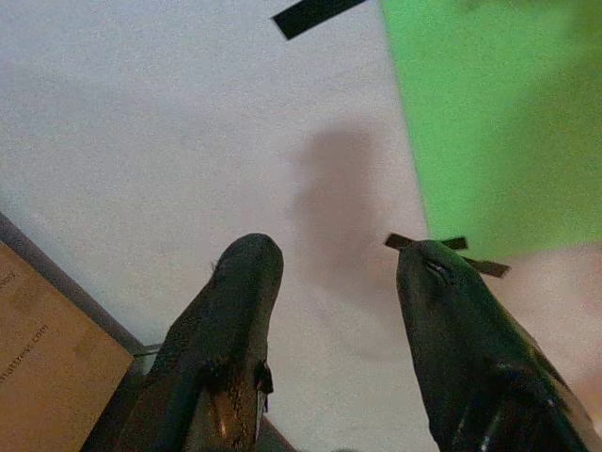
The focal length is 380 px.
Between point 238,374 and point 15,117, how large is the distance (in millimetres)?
336

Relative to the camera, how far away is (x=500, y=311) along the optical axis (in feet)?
0.221

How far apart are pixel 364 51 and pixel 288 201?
13.2cm

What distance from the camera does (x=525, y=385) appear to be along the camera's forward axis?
56 mm

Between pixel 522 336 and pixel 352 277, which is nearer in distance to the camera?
pixel 522 336

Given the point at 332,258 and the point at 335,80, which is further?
the point at 332,258

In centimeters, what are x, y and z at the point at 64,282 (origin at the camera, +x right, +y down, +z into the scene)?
(-27.3, 6.6, 43.5)

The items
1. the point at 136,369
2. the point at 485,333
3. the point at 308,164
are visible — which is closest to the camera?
the point at 485,333

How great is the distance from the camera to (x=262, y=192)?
0.320 metres

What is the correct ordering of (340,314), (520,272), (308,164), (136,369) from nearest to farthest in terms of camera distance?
(308,164), (520,272), (340,314), (136,369)

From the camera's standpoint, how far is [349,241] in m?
0.345

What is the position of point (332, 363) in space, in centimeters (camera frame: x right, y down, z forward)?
(3.5, 16.9, 46.9)

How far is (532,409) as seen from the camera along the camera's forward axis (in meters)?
0.056

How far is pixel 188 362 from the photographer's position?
6.0cm

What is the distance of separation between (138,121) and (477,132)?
24.7 cm

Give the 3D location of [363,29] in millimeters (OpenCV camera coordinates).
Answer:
(36, -118, 232)

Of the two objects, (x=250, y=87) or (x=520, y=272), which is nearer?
(x=250, y=87)

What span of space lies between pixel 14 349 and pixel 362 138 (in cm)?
37.9

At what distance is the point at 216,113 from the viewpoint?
0.913ft

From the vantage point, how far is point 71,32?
9.85 inches

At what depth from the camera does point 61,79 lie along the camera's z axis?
0.273 metres

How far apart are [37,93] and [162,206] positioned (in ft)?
0.405

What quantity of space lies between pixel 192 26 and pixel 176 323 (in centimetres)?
22.8
